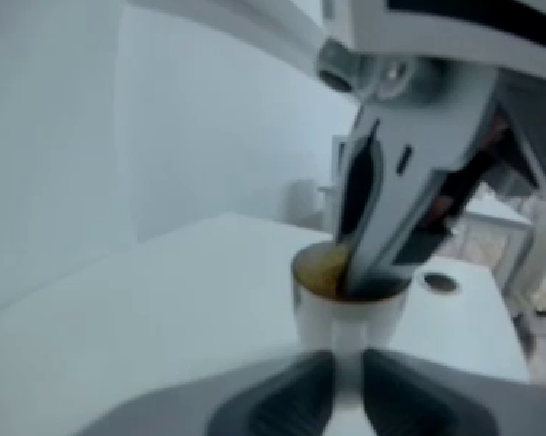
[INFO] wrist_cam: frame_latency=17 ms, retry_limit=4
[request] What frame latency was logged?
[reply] 17 ms
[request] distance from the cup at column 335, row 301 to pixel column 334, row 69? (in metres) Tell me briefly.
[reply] Looks like 0.119 m.
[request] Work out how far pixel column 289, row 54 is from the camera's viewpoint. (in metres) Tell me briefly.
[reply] About 0.927 m.
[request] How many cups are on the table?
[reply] One cup.
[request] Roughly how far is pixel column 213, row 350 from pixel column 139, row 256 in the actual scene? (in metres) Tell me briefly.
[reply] About 0.268 m.
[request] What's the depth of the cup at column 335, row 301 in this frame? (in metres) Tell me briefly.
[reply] The depth is 0.105 m.
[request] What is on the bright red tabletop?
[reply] The tabletop is white, not red; a cup is on it.
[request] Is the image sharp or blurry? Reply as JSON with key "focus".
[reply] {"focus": "blurry"}
